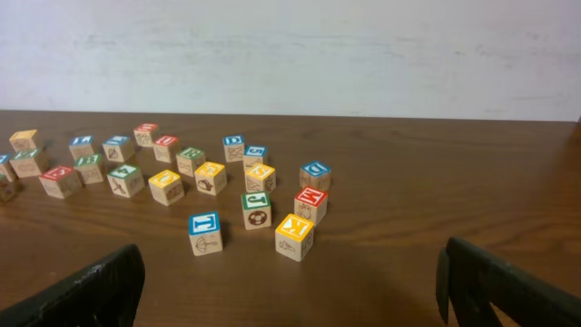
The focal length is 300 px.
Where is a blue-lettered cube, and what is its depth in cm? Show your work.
Location: (315, 172)
Edge pixels: (300, 175), (330, 175)
Size in pixels = 330 - 300 = 30 px
Real size ≈ 4.0 cm
Depth = focal length · real size / size in pixels = 300 · 4.0 / 30 = 40.0 cm
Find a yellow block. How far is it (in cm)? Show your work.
Location: (295, 226)
Edge pixels: (282, 221), (308, 233)
Size in pixels = √((308 - 282)² + (233 - 221)²) = 29 px
Real size ≈ 2.9 cm
Depth = focal length · real size / size in pixels = 300 · 2.9 / 29 = 30.0 cm
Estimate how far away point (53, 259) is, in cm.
30.0
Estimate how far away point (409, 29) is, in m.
0.513
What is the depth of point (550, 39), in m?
0.507
